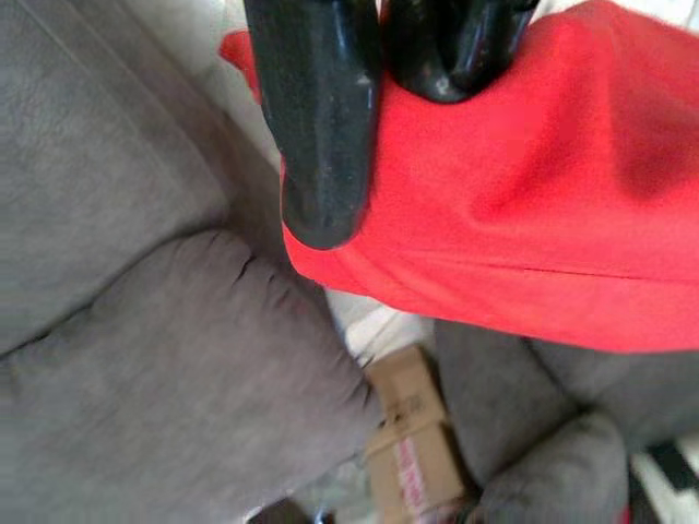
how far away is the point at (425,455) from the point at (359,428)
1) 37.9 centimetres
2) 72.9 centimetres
2
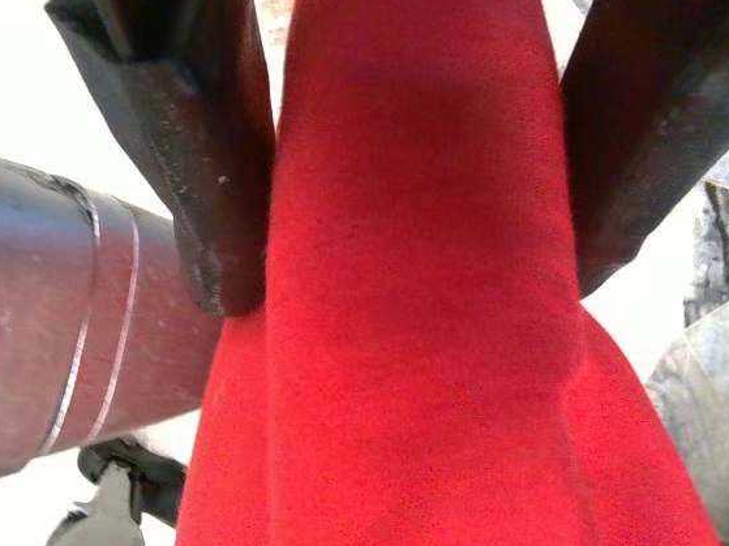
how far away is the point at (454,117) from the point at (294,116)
2.1 centimetres
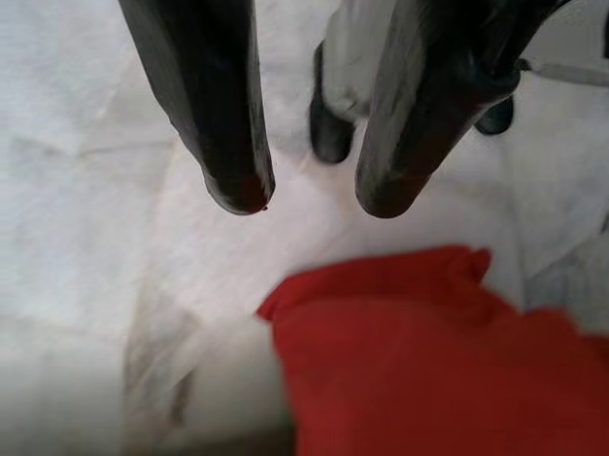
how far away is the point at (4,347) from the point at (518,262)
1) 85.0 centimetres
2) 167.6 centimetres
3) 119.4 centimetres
1
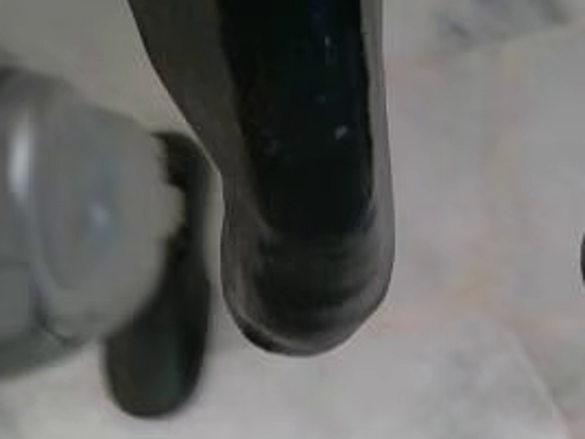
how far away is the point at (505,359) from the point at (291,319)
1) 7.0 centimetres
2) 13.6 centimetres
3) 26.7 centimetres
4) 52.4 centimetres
4
